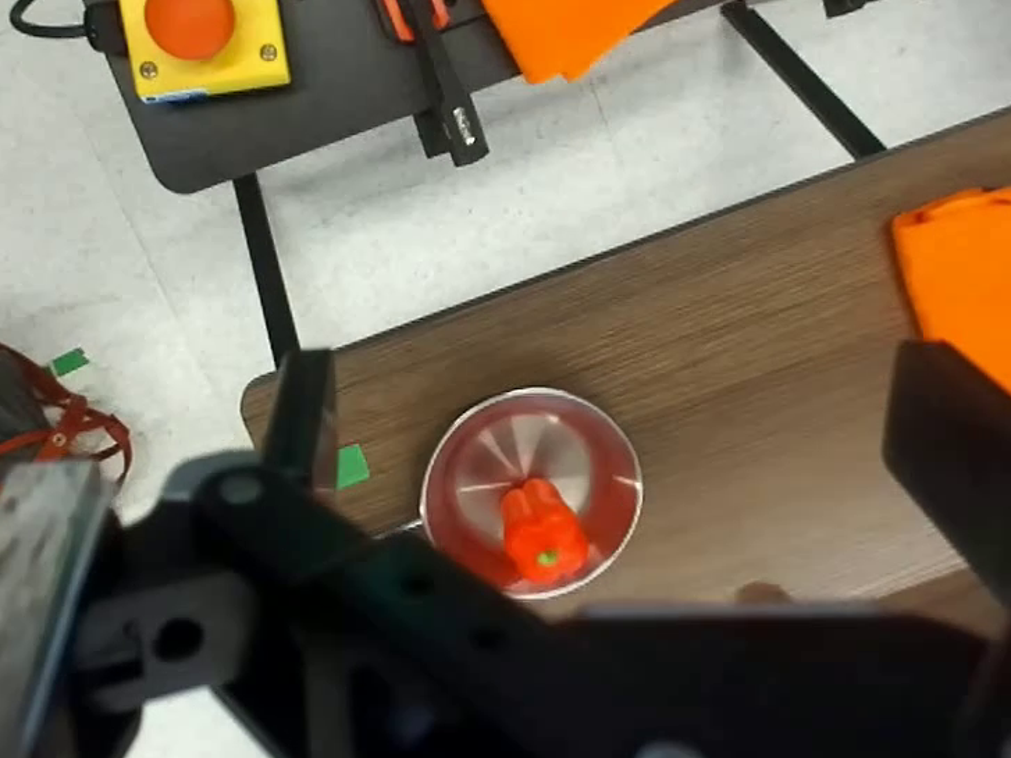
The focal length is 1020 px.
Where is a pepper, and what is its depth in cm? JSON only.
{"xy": [544, 540], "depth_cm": 61.8}
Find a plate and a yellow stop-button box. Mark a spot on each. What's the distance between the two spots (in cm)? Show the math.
Plate: at (518, 444), depth ≈ 65.1 cm
Yellow stop-button box: at (198, 11), depth ≈ 45.8 cm
Offset across the image ≈ 27.7 cm
Depth offset = 65.1 - 45.8 = 19.3 cm
Total distance = √(offset across the image² + depth offset²) = √(27.7² + 19.3²) = 33.8 cm
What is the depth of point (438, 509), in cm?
64.2
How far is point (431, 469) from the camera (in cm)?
63.4
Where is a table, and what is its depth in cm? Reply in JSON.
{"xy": [753, 385], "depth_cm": 67.0}
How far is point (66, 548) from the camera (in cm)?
10.2
